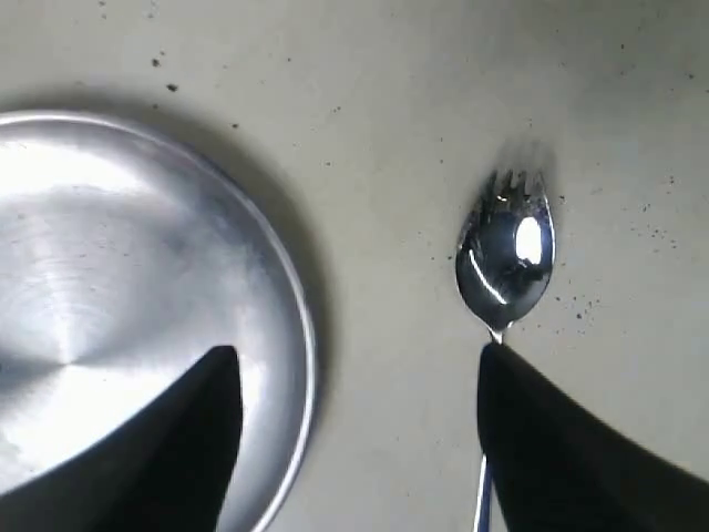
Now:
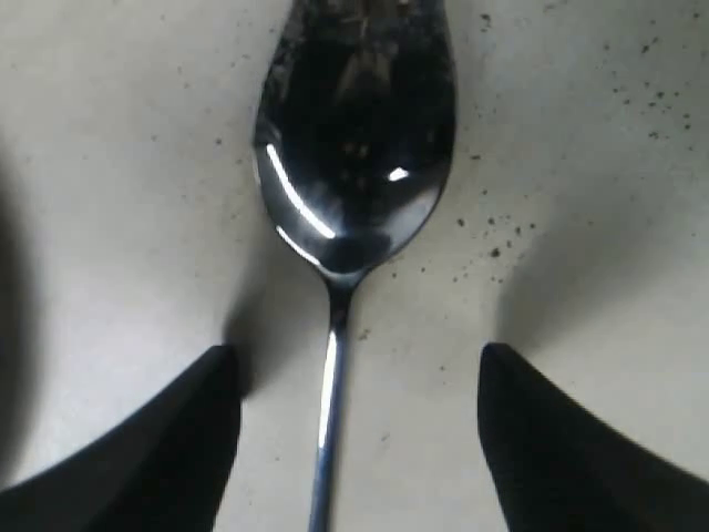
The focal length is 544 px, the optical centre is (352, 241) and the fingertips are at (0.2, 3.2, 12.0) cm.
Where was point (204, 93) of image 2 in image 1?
[428, 235]
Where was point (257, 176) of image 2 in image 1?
[454, 273]
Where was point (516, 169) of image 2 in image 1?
[585, 269]
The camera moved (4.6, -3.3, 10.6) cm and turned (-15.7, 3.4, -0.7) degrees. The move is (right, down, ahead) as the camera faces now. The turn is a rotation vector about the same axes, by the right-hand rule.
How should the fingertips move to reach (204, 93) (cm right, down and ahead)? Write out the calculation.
Same point in image 1: (428, 235)
Lens distortion: small
Corrected for the turn = (428, 235) rotated by (15.7, -3.4, 0.7) degrees = (399, 83)
Disparity in x = 399 - 204 = 195 px
Pixels from centre = 399 - 352 = 47 px
Depth = (focal length * move right - pixels from centre * move ahead) / disparity = (544 * 4.6 - 47 * 10.6) / 195 = (2502.4 - 498.2) / 195 = 2004.2 / 195 = 10.3 cm
Right of the camera = (x - centre x) * depth / focal length = (204 - 352) * 10.3 / 544 = -2.8 cm
Down from the camera = (y - centre y) * depth / focal length = (93 - 241) * 10.3 / 544 = -2.8 cm
Offset = (right, down, depth) - fingertips = (-2.8, -2.8, 10.3) - (0.2, 3.2, 12.0) = (-3.0, -6.0, -1.7) cm
Is that point where the fingertips would close? no
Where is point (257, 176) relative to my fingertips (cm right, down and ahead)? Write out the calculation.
Same point in image 1: (454, 273)
Lens distortion: small
Corrected for the turn = (454, 273) rotated by (15.7, -3.4, 0.7) degrees = (423, 124)
Disparity in x = 423 - 257 = 166 px
Pixels from centre = 423 - 352 = 71 px
Depth = (focal length * move right - pixels from centre * move ahead) / disparity = (544 * 4.6 - 71 * 10.6) / 166 = (2502.4 - 752.6) / 166 = 1749.8 / 166 = 10.5 cm
Right of the camera = (x - centre x) * depth / focal length = (257 - 352) * 10.5 / 544 = -1.8 cm
Down from the camera = (y - centre y) * depth / focal length = (176 - 241) * 10.5 / 544 = -1.3 cm
Offset = (right, down, depth) - fingertips = (-1.8, -1.3, 10.5) - (0.2, 3.2, 12.0) = (-2.0, -4.5, -1.5) cm
Is that point where the fingertips would close? no
